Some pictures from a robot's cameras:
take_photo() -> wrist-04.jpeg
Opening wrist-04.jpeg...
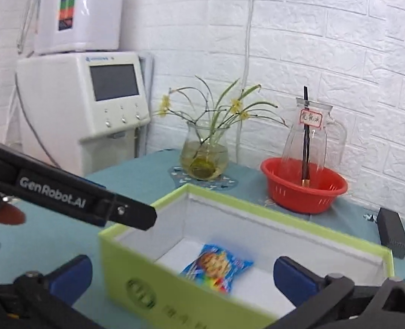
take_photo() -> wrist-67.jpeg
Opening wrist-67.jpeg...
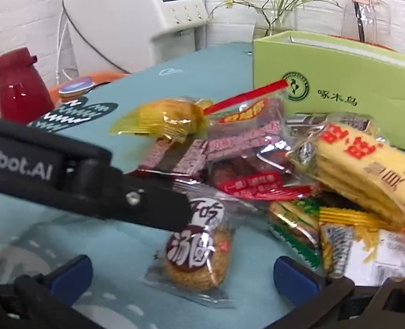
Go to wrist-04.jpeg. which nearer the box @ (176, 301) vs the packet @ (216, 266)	the box
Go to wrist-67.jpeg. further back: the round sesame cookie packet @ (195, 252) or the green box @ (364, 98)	the green box
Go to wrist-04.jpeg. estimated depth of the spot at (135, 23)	30.7 inches
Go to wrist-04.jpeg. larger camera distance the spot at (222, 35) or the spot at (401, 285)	the spot at (222, 35)
